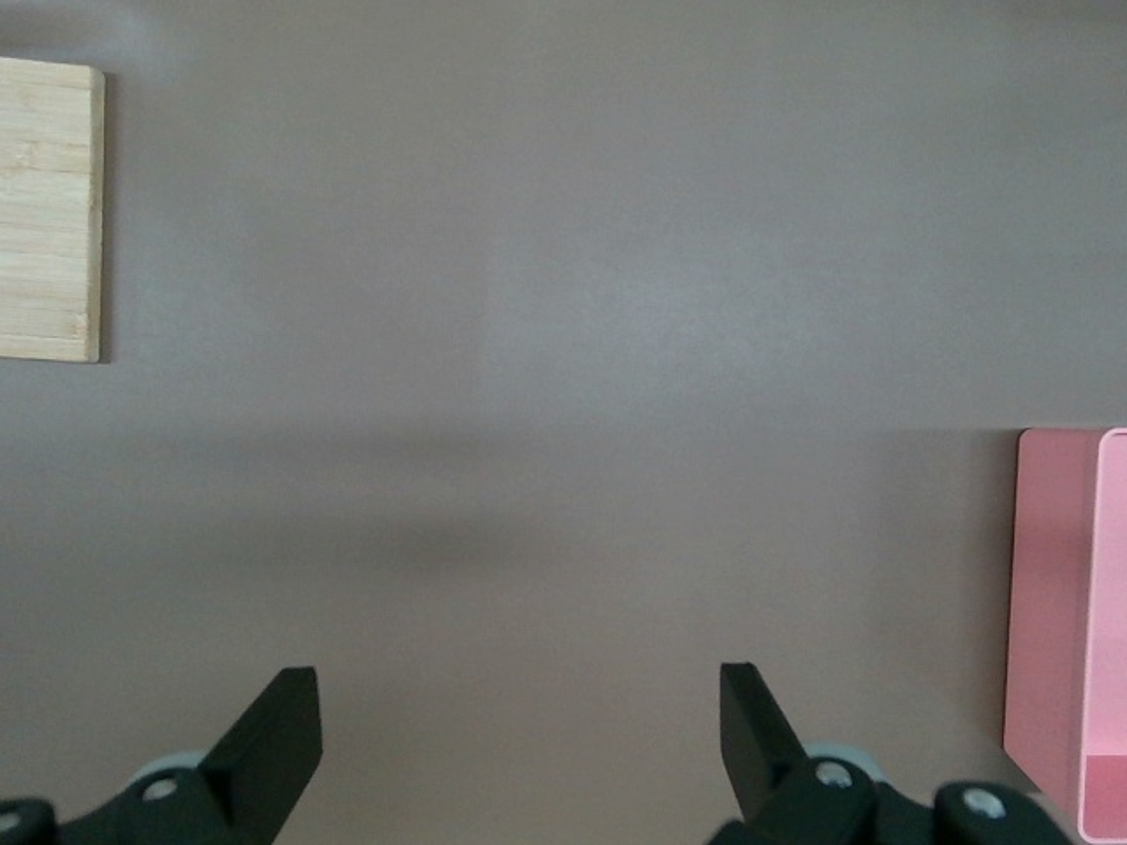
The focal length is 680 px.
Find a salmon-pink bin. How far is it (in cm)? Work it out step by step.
Pixel: (1055, 618)
Opposite edges: (1064, 430), (1064, 810)
Size in pixels = 810 - 430 = 380 px
Physical size ~ 29.9 cm
Depth = focal length * physical size / size in pixels = 680 * 29.9 / 380 = 53.5 cm
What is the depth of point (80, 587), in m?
0.59
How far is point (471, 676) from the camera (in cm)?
60.0
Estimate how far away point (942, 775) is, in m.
0.61
